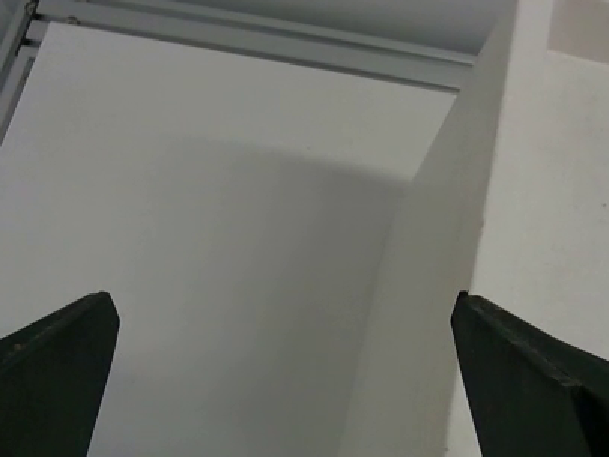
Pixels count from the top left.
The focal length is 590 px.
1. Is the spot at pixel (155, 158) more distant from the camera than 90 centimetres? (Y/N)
N
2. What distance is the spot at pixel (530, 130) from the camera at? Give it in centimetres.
The camera is 20.2 centimetres from the spot at pixel (530, 130).
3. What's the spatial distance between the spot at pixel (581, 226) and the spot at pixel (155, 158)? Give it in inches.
Around 14.3 inches, point to point.
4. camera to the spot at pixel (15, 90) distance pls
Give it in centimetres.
The depth is 53.7 centimetres.
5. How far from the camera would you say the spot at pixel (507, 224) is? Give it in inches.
It's about 7.4 inches away.
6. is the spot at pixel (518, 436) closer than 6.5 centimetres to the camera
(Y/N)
N
